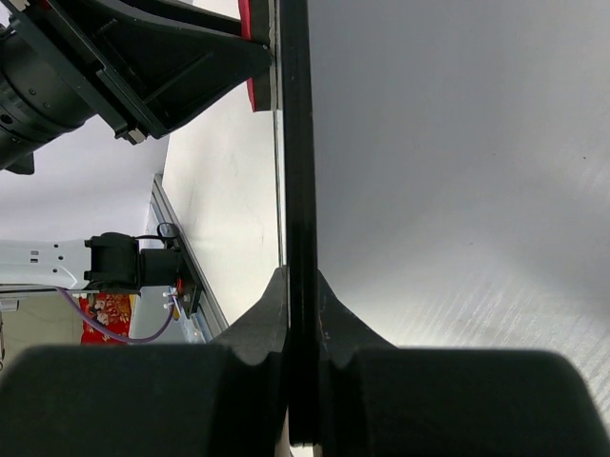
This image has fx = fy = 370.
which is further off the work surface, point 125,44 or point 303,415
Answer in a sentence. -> Of point 125,44 and point 303,415, point 125,44 is higher.
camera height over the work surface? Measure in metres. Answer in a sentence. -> The lens's height over the work surface is 0.187 metres.
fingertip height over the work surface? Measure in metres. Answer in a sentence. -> To bring its tips level with the work surface, the hand must descend 0.103 metres.
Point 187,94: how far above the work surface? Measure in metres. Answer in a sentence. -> Measured up from the work surface, point 187,94 is at 0.124 metres.
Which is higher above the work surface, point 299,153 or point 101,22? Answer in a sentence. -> The one that's higher is point 101,22.
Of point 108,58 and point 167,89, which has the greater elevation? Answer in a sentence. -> The one that's higher is point 108,58.
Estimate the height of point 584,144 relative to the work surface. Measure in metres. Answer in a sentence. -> Measured up from the work surface, point 584,144 is at 0.000 metres.
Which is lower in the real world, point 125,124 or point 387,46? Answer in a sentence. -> Of point 125,124 and point 387,46, point 387,46 is lower.
